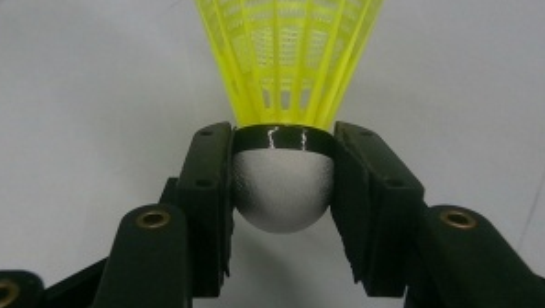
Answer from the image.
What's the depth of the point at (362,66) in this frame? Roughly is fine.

about 18 centimetres

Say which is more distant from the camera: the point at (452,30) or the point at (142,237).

the point at (452,30)

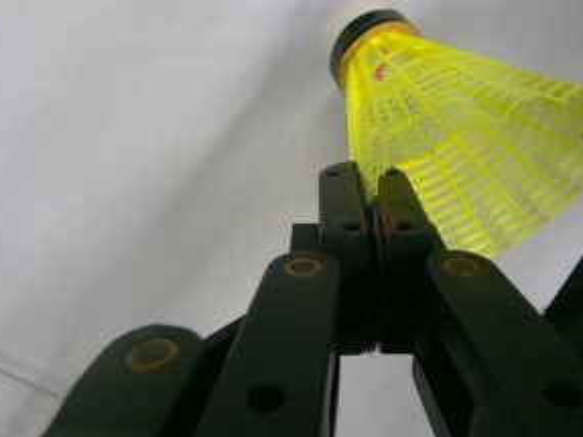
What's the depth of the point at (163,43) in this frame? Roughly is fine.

about 16 centimetres

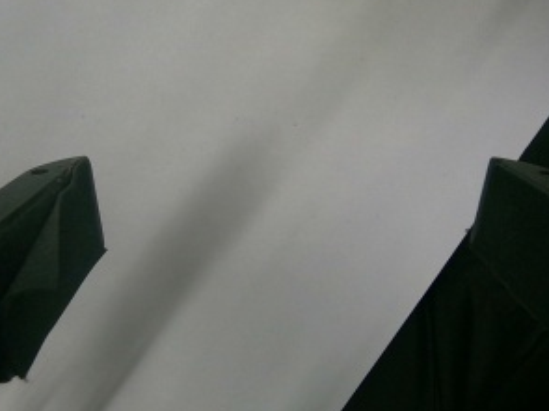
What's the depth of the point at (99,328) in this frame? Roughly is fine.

about 16 centimetres

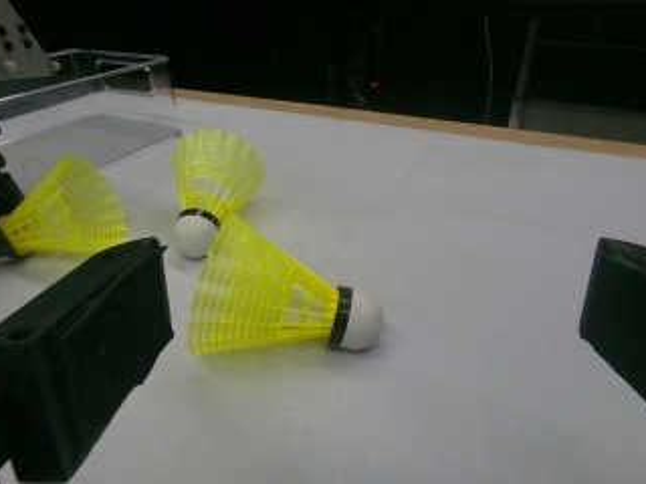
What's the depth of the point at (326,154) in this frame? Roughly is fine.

about 40 centimetres

